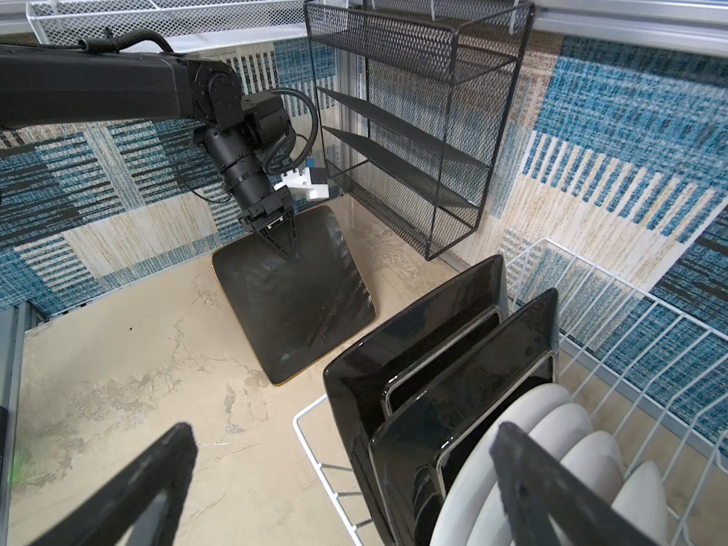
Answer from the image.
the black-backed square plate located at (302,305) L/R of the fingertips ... left
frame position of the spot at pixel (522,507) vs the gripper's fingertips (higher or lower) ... lower
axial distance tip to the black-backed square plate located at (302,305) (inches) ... 13.5
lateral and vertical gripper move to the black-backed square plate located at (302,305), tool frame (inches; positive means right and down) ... [-2.7, 6.8]
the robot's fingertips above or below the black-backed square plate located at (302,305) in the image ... below
